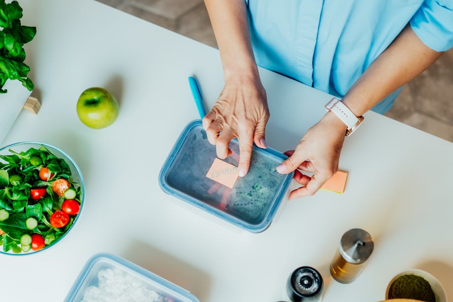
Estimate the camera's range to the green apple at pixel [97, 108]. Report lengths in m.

1.074 metres

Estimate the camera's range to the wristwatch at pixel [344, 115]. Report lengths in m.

1.046 metres

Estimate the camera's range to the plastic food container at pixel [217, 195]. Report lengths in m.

1.010 metres

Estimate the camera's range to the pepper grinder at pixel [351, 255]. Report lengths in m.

0.923 metres

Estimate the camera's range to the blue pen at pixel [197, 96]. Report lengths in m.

1.124 metres

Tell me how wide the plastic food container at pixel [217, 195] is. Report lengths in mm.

124 millimetres

